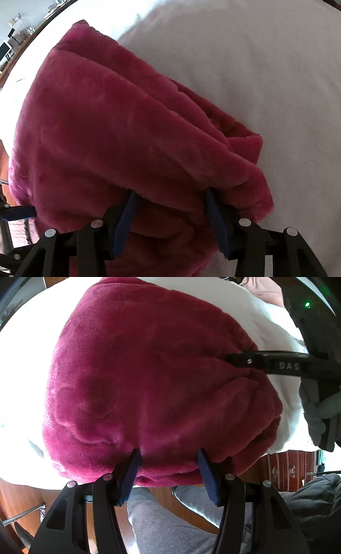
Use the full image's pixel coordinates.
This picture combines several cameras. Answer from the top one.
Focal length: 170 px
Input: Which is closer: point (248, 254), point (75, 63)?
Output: Point (248, 254)
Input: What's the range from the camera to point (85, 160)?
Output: Approximately 10.9 cm
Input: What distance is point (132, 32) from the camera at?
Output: Approximately 24.2 cm
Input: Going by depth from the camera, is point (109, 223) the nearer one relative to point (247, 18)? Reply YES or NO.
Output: YES
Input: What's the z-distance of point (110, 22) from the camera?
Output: Approximately 28.6 cm
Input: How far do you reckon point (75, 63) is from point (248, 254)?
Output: Approximately 17.0 cm
